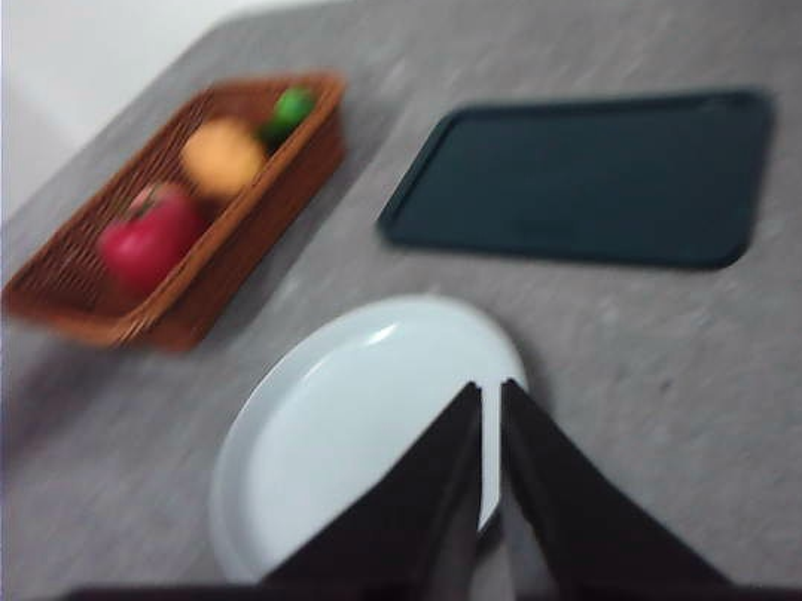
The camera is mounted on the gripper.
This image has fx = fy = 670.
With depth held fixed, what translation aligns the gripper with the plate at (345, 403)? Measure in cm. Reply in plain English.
Correction is 8.6 cm left and 16.6 cm down.

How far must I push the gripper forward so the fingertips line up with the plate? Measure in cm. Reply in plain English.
Something like 23.8 cm.

